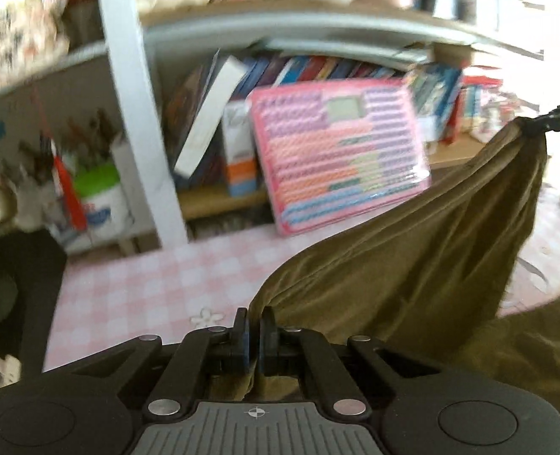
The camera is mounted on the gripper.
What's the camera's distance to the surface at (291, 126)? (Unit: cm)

43.8 cm

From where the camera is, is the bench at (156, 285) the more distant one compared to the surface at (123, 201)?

nope

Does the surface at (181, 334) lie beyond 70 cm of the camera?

nope

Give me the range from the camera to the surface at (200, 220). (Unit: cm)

49.9 cm

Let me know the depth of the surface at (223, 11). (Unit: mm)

331 mm

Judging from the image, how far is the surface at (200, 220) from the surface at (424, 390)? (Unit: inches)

18.5 in

